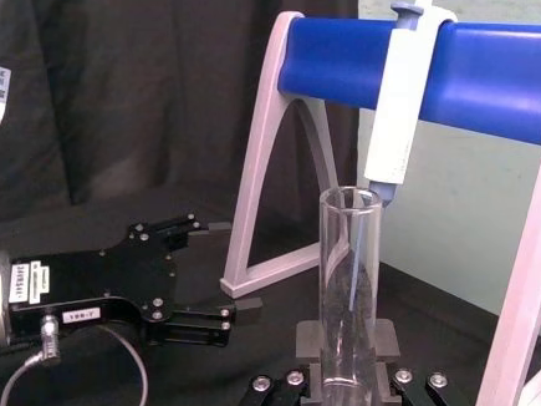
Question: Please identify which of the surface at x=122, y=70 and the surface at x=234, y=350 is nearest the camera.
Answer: the surface at x=234, y=350

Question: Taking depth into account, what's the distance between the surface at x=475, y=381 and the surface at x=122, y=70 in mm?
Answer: 601 mm

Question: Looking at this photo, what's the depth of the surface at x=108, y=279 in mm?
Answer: 324 mm

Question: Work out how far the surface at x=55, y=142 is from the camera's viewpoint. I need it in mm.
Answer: 694 mm

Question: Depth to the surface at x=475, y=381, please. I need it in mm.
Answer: 391 mm

